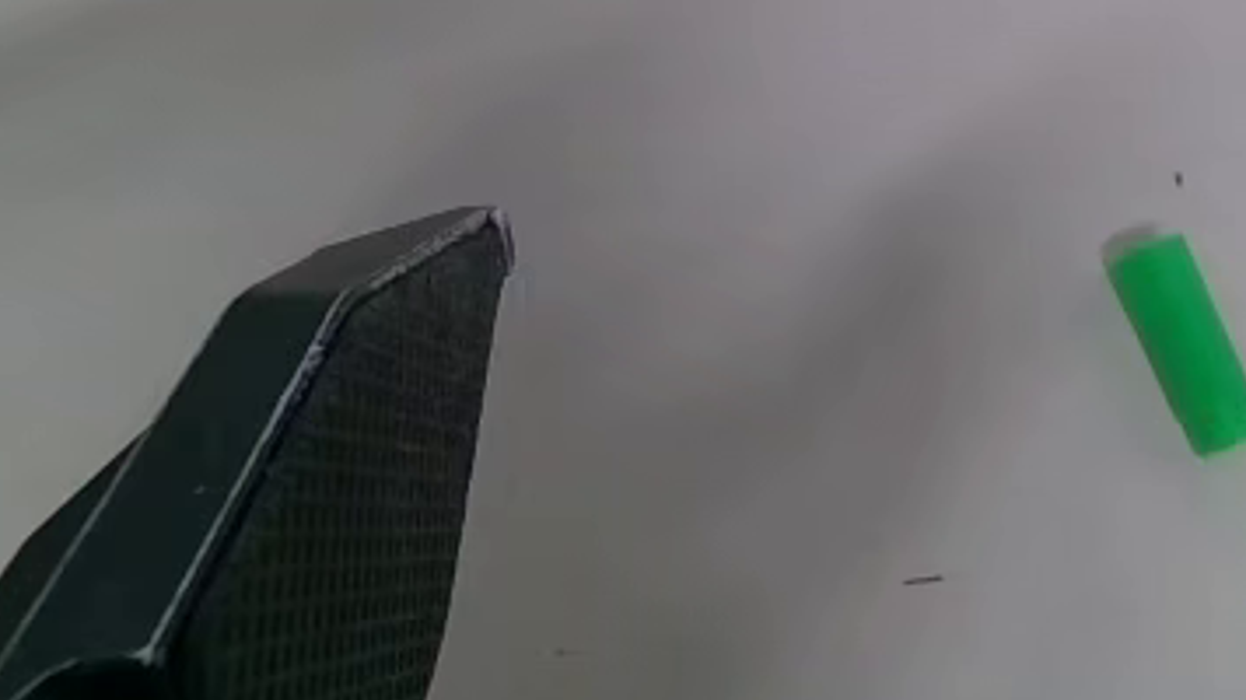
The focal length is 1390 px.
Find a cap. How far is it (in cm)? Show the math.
Pixel: (1188, 344)
Edges: (1145, 355), (1225, 318)
Size in pixels = √((1225 − 1145)² + (355 − 318)²) = 88 px
Real size ≈ 1.3 cm
Distance from the camera = focal length × real size ÷ size in pixels = 1390 × 1.3 ÷ 88 = 20.5 cm
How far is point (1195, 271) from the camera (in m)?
0.212
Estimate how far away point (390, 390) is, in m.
0.079
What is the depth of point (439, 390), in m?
0.088
